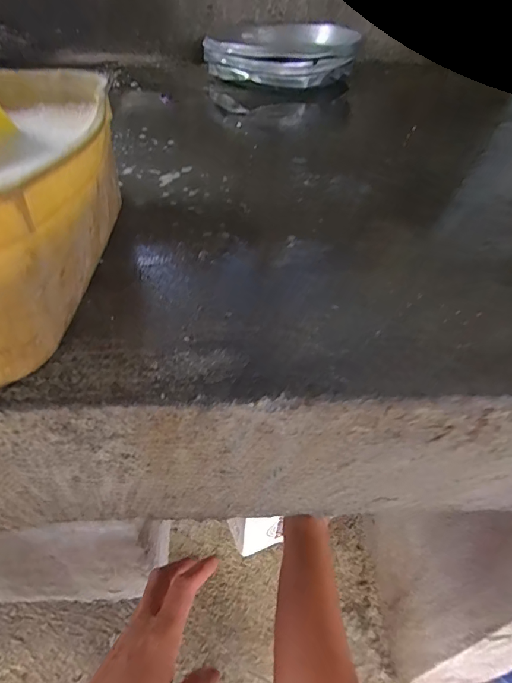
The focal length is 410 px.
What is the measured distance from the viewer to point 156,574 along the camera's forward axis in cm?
32.7

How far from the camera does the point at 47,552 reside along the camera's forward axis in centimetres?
36.4

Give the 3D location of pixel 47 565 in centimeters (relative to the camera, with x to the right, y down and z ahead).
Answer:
(-19.6, 21.1, 38.4)

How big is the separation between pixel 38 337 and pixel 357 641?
78.4 cm

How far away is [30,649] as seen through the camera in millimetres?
679

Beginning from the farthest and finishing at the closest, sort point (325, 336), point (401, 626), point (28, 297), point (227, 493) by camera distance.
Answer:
point (401, 626)
point (227, 493)
point (325, 336)
point (28, 297)

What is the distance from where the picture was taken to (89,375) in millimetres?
162

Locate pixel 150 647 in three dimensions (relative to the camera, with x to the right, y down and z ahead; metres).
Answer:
(-0.071, 0.205, 0.273)

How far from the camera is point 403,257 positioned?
0.234 meters

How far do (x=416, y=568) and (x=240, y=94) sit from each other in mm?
683

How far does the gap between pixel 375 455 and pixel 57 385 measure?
0.455 ft

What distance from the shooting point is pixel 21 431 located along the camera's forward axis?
15.9 centimetres

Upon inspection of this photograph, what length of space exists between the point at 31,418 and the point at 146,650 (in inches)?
8.38

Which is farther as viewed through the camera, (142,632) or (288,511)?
(142,632)

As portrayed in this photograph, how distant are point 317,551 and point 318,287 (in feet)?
0.769

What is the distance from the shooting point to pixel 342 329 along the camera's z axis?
0.183 m

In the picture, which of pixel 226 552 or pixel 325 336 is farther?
pixel 226 552

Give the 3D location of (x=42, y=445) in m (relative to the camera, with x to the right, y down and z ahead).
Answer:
(-0.088, 0.043, 0.167)

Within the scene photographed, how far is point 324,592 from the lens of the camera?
30.7 centimetres

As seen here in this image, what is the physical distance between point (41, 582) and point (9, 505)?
0.294 m

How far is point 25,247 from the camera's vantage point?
5.29 inches

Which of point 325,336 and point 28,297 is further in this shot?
point 325,336

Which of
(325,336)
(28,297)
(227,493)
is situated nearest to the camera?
(28,297)
